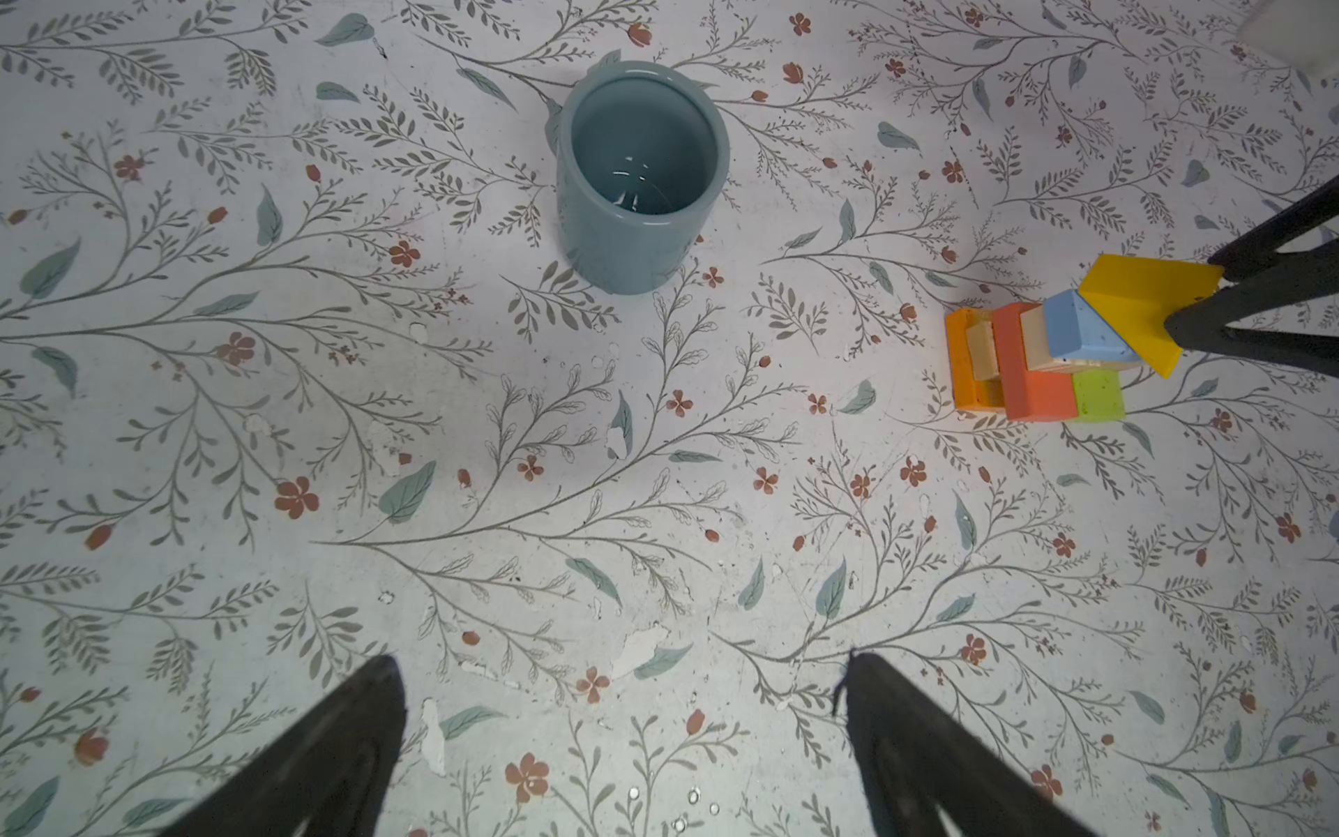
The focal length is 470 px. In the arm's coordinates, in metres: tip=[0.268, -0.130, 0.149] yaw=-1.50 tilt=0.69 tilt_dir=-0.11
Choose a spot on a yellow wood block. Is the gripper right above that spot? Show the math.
Yellow wood block: at (983, 333)
Where the gripper would land: (582, 587)
Offset right in the picture ≈ 0.229 m
Offset up in the picture ≈ 0.129 m
Picture right, in the arm's axes = (cos(yaw), sin(yaw)) = (cos(-1.50), sin(-1.50)) = (0.071, -0.997)
Picture up, in the arm's axes = (-sin(yaw), cos(yaw)) = (0.997, 0.071)
Move = offset right · picture right + offset up · picture up = 0.229 · (0.071, -0.997) + 0.129 · (0.997, 0.071) = (0.145, -0.219) m
New position = tip + move = (0.268, -0.130) + (0.145, -0.219) = (0.413, -0.349) m
Distance to move = √(0.145² + (-0.219)²) = 0.263 m
Lined up (within 0.02 m)? 0.263 ≥ 0.02, so no
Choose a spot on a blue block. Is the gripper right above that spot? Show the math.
Blue block: at (1081, 338)
Where the gripper would land: (582, 587)
Offset right in the picture ≈ 0.230 m
Offset up in the picture ≈ 0.109 m
Picture right, in the arm's axes = (cos(yaw), sin(yaw)) = (cos(-1.50), sin(-1.50)) = (0.071, -0.997)
Picture up, in the arm's axes = (-sin(yaw), cos(yaw)) = (0.997, 0.071)
Move = offset right · picture right + offset up · picture up = 0.230 · (0.071, -0.997) + 0.109 · (0.997, 0.071) = (0.125, -0.222) m
New position = tip + move = (0.268, -0.130) + (0.125, -0.222) = (0.393, -0.352) m
Distance to move = √(0.125² + (-0.222)²) = 0.255 m
Lined up (within 0.02 m)? 0.255 ≥ 0.02, so no
